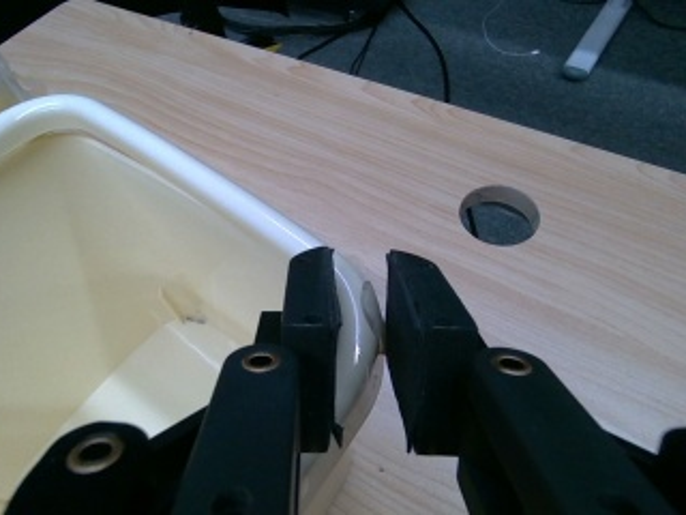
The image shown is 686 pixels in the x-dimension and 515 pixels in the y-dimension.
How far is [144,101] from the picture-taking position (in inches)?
16.09

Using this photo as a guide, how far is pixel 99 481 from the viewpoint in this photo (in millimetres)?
50

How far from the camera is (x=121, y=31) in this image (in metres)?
0.478

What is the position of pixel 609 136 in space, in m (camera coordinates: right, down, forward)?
(0.672, -0.306, 1.206)

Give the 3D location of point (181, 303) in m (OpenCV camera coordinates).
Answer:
(-0.090, 0.026, 0.255)

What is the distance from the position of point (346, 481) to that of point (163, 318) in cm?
13.3

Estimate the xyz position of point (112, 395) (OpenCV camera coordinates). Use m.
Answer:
(-0.125, 0.075, 0.244)

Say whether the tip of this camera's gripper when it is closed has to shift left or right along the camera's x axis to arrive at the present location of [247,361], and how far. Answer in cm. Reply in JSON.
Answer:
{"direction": "left", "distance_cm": 1.7}

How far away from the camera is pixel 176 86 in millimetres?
416

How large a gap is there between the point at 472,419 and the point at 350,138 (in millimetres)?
310

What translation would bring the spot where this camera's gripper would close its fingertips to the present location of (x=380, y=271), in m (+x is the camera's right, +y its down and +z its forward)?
(0.020, 0.002, 0.180)

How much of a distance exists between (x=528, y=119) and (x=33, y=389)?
1.305 meters

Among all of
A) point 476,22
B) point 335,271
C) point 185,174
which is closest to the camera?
point 335,271

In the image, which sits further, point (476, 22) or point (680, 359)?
point (476, 22)

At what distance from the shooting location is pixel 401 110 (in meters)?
0.373

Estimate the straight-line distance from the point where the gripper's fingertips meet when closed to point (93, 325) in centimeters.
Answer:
17.4

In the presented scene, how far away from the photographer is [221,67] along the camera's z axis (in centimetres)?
42.6

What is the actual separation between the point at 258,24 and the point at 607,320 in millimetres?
1589

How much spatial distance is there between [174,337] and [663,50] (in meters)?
1.627

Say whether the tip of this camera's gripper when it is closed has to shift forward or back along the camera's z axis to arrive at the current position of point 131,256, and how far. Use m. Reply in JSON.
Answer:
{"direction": "forward", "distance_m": 0.100}

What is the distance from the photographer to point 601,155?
330mm

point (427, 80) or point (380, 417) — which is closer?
point (380, 417)

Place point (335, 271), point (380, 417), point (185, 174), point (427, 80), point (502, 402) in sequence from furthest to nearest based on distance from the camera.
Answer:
point (427, 80)
point (380, 417)
point (185, 174)
point (335, 271)
point (502, 402)

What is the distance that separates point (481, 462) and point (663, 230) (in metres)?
0.287

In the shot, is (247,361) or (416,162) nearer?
(247,361)

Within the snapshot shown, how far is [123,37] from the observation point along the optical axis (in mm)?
471

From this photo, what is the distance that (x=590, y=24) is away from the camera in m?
1.421
